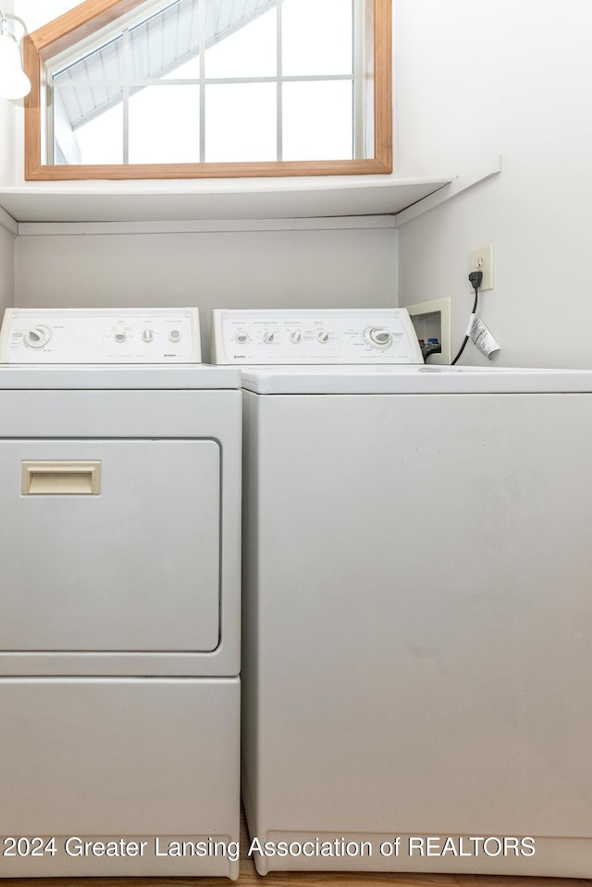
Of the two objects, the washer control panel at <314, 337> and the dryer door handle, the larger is the washer control panel.
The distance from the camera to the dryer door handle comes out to 2.0 m.
